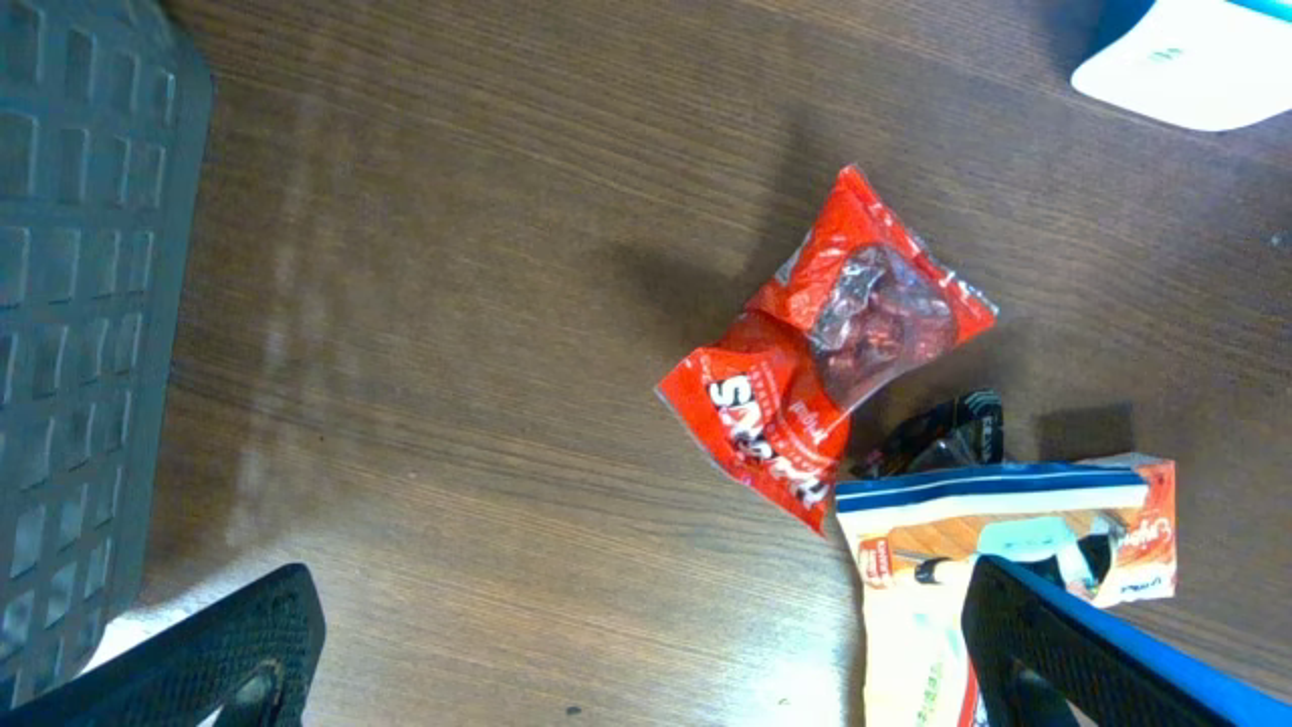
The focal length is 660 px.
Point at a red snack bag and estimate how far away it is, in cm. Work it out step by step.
Position in the image: (863, 309)
Endpoints: (728, 471), (922, 244)
Span in pixels = sqrt((922 - 728)^2 + (471 - 244)^2) = 299 px
Physical span ≈ 14.0 cm
Depth = focal length * physical span / span in pixels = 660 * 14.0 / 299 = 30.9 cm
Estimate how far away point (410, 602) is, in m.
0.362
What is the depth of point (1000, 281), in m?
0.340
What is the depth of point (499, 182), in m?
0.329
